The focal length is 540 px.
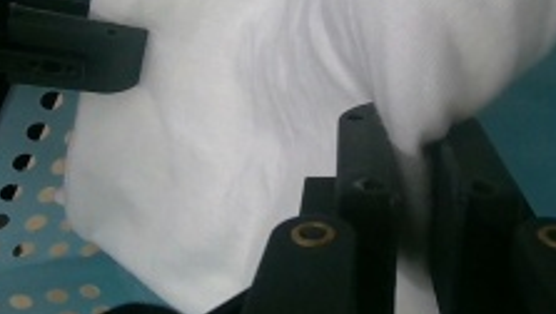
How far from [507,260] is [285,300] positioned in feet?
0.108

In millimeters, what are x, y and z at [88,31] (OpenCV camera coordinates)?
(-59, -40, 177)

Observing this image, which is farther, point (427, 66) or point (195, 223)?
point (195, 223)

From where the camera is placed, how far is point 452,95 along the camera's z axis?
8.8 centimetres

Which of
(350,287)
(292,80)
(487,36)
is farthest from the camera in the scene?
(292,80)

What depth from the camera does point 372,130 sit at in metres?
0.094

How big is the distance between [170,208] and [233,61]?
58 mm

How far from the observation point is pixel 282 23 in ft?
0.522

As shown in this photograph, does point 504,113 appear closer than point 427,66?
No

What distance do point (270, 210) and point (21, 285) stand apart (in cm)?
15.4

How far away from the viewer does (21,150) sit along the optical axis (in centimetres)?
24.0

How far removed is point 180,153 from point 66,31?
0.053m

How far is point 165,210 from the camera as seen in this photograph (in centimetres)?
20.0

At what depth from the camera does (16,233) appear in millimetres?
261

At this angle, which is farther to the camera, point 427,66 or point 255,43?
point 255,43

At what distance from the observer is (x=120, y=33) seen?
0.592ft

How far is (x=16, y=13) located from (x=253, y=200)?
91 millimetres

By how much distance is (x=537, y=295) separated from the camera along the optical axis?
0.061 m

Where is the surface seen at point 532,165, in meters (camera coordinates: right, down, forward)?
(0.082, 0.003, 0.167)

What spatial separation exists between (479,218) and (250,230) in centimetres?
11.3

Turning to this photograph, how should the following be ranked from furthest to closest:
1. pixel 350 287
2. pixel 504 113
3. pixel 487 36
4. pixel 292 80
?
pixel 504 113 > pixel 292 80 > pixel 487 36 > pixel 350 287

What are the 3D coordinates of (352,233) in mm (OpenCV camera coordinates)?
(10, 10, 71)

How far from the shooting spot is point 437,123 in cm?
8.9
